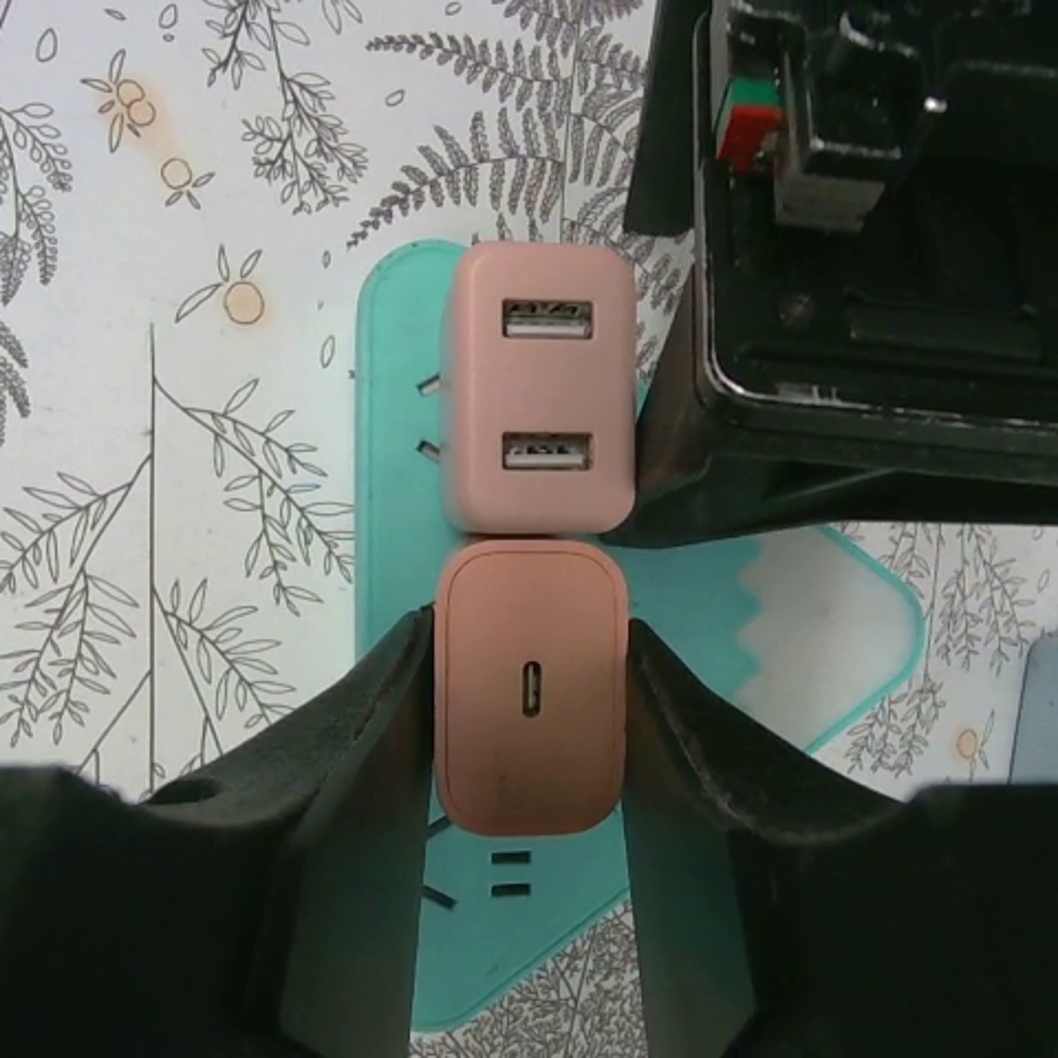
**Question:** Reading the picture as a north-up map, is the pink two-port USB charger further south than the teal power strip?
**Answer:** no

**Question:** To slide the pink two-port USB charger away from the teal power strip, which way should I push it, right or left, from the camera's view?
**Answer:** left

**Question:** Which of the teal power strip or the pink two-port USB charger could be slid left, as the camera sees it, without getting any closer to the other?
**Answer:** the pink two-port USB charger

**Question:** If an editor dragged the two together until they overlapped, respecting occlusion by depth, which of the pink two-port USB charger or the teal power strip would get covered?
**Answer:** the teal power strip

